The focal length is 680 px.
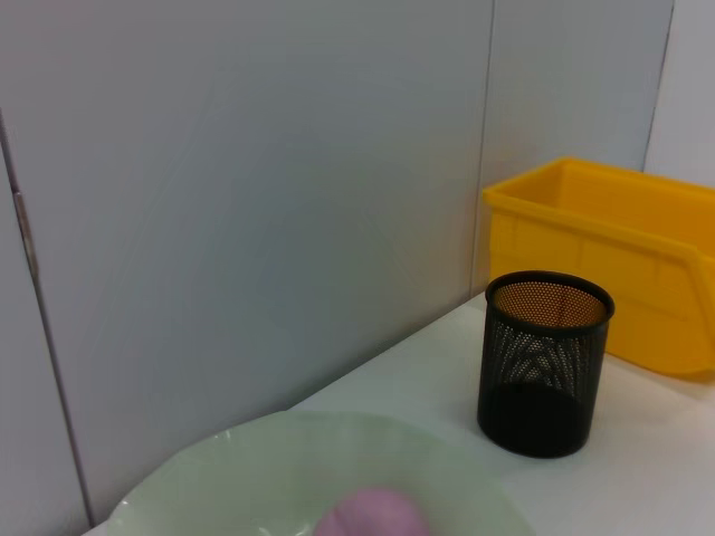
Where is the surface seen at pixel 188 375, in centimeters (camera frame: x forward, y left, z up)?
(44.2, 10.5, -6.8)

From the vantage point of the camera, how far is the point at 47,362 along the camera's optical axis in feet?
1.209

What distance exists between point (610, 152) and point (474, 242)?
28.9 centimetres

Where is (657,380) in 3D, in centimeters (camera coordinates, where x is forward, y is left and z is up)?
(54.9, -24.5, -8.8)

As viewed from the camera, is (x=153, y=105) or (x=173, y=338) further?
(x=173, y=338)

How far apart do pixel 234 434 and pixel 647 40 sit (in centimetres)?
69.8

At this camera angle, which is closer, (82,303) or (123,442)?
(82,303)

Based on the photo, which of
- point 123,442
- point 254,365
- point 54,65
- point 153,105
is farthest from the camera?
point 254,365

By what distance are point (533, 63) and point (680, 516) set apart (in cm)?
40.9

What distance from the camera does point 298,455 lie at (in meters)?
0.410

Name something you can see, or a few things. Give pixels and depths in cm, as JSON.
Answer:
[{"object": "pen holder", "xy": [544, 362], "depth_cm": 43.7}]

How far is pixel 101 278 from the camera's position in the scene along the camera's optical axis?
375mm

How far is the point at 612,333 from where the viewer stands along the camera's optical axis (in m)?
0.567

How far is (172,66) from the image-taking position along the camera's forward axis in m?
0.369

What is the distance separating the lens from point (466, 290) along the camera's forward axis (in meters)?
0.674

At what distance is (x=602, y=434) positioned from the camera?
490mm

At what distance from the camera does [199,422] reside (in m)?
0.462

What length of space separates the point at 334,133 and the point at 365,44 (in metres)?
0.064
